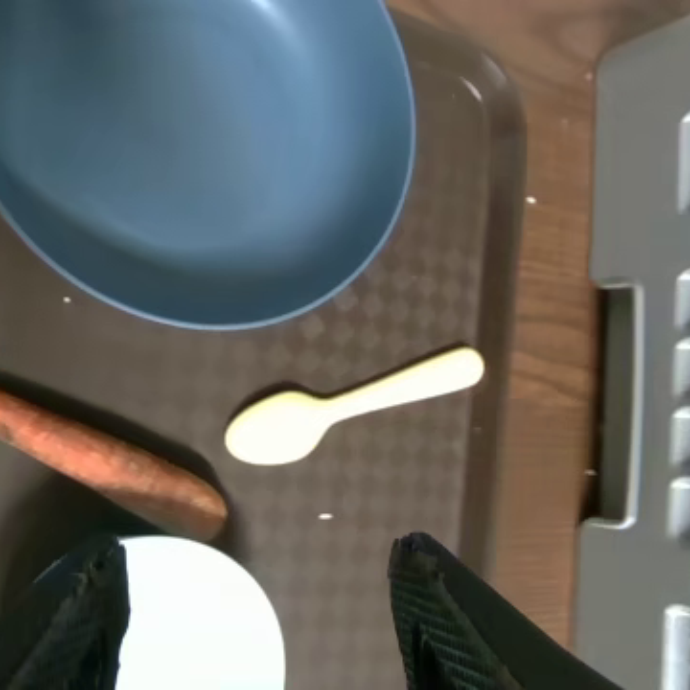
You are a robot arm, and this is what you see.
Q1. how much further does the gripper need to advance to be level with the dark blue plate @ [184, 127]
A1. Approximately 25 cm.

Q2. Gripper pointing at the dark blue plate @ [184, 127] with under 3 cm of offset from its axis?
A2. No

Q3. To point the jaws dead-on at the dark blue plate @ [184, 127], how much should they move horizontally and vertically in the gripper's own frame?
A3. Left: 3 cm, up: 3 cm.

